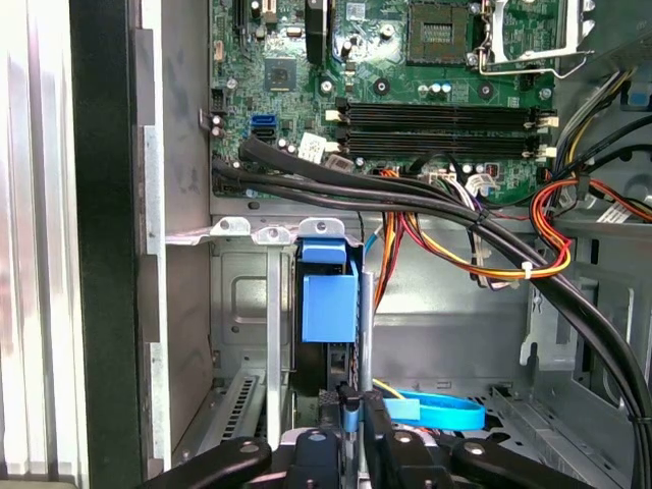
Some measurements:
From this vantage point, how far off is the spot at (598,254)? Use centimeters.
Approximately 24.9 centimeters.
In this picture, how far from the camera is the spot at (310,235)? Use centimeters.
Approximately 15.2 centimeters.
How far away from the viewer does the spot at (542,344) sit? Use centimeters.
Approximately 26.2 centimeters.
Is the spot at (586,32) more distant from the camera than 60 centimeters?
No.
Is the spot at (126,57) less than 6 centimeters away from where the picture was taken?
No.
